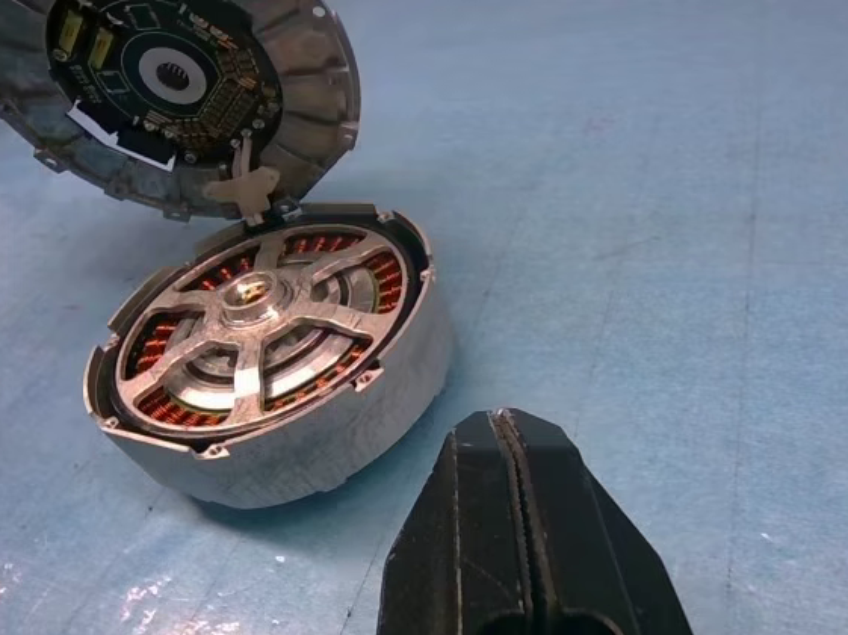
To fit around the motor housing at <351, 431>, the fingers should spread 8.8 cm.
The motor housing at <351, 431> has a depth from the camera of 13.5 cm.
